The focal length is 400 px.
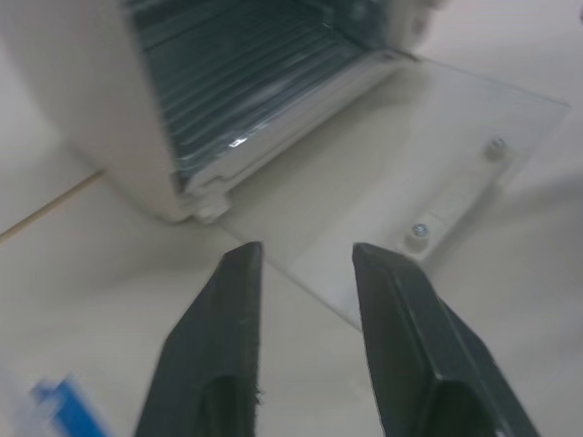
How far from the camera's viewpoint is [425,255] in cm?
25.2

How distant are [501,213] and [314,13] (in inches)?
10.08

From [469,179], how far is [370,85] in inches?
4.52

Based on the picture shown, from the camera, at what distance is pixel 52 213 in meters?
0.298

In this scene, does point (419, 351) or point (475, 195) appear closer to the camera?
point (419, 351)

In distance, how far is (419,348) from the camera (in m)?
0.061

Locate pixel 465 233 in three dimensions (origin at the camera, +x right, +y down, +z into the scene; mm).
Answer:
(114, 10, 262)

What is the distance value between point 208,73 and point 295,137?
0.343 ft

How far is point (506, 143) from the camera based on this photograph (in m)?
0.316

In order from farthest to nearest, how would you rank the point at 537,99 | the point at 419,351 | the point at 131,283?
the point at 537,99 → the point at 131,283 → the point at 419,351

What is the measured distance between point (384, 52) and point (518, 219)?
181 mm

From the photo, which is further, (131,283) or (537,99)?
(537,99)

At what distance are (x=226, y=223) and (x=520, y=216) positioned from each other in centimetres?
20.0

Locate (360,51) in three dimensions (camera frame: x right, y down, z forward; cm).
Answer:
(6.1, -14.8, 35.4)

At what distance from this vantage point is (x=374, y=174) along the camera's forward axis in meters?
0.303

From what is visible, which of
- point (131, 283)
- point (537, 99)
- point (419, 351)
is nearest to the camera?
point (419, 351)

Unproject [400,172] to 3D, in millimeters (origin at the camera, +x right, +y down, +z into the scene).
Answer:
(83, -35, 303)

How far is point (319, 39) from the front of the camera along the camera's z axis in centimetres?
36.8

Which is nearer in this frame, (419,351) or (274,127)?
(419,351)

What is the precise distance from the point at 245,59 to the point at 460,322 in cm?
33.1

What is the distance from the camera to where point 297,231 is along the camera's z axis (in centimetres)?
27.1

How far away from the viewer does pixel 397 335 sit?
0.067 meters

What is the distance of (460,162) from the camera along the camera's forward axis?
306 millimetres
